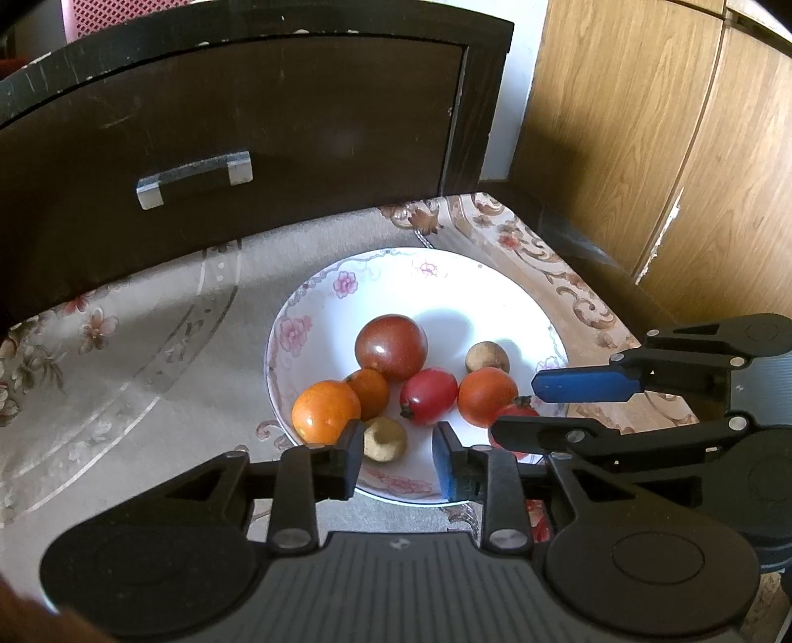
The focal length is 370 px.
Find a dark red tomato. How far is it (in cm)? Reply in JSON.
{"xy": [430, 391], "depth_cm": 19.8}
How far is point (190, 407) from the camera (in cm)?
21.0
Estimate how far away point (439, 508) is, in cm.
19.0
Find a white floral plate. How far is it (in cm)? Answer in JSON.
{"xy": [463, 302], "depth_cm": 26.6}
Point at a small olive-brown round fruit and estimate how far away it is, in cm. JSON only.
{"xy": [485, 353], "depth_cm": 22.1}
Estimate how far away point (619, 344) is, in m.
0.274
